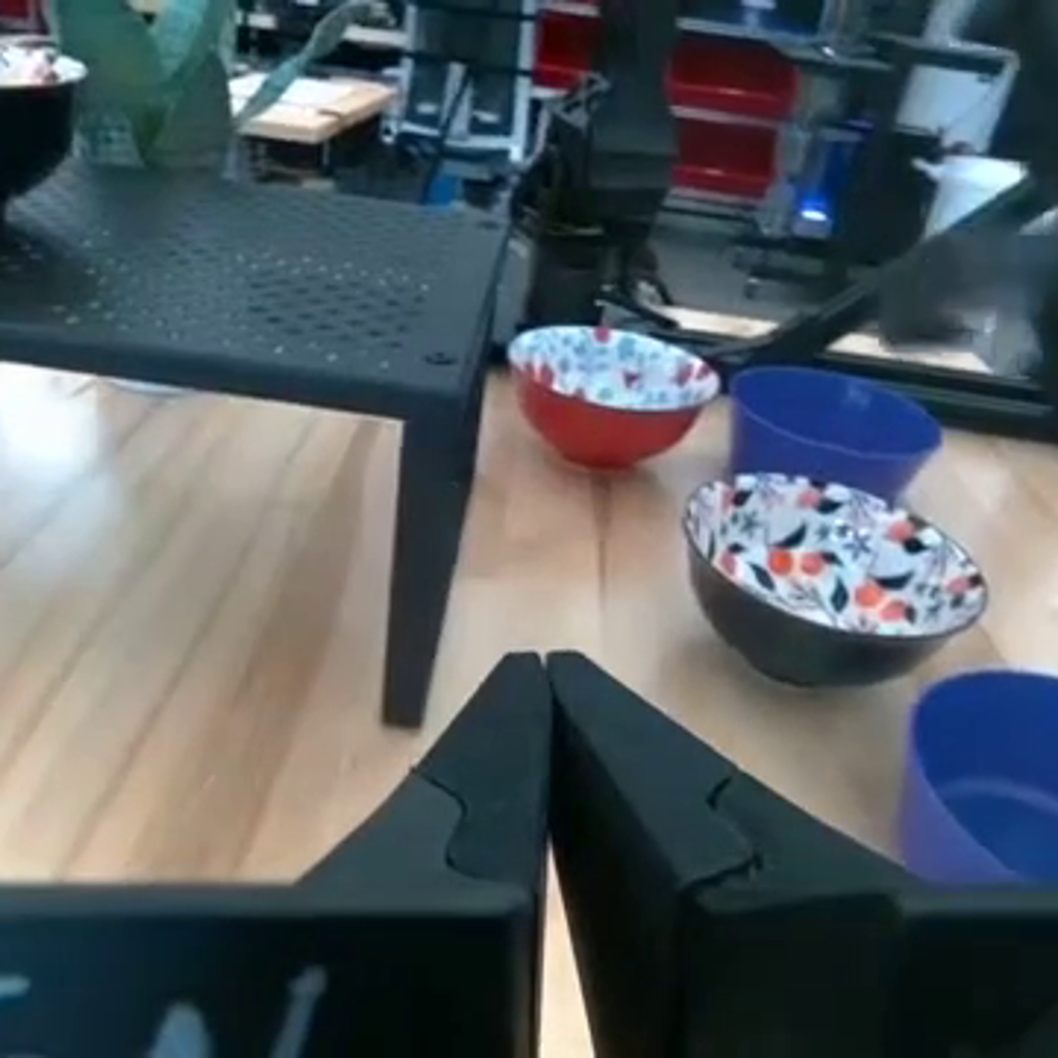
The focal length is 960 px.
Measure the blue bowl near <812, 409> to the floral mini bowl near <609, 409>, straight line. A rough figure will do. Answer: 16 centimetres.
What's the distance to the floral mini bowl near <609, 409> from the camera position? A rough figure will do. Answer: 48 centimetres.
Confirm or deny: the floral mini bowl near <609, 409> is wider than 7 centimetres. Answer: Yep.
